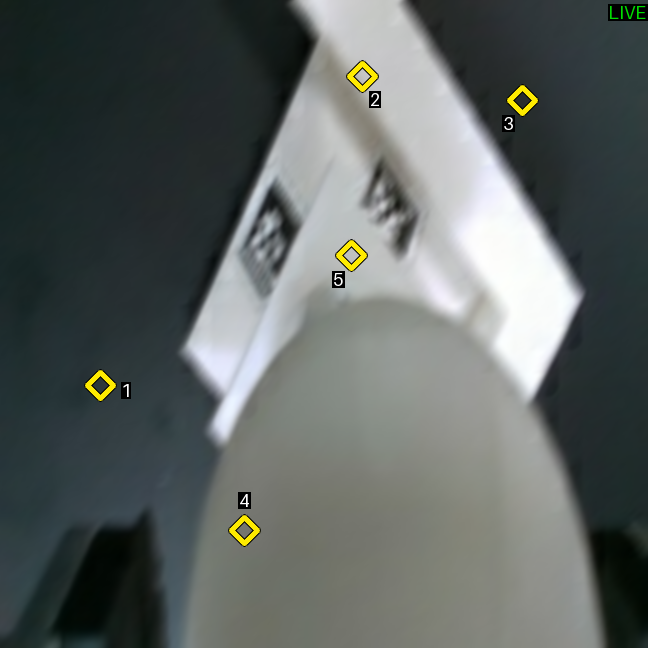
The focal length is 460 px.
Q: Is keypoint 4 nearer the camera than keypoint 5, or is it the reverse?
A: Keypoint 4
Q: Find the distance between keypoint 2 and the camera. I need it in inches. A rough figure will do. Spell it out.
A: Six inches
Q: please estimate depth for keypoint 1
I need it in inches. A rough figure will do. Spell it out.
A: Seven inches
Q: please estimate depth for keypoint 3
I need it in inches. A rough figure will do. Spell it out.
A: Seven inches
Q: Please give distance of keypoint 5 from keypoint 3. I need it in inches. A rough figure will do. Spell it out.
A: Four inches
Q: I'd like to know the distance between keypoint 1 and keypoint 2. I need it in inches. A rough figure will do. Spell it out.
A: Five inches
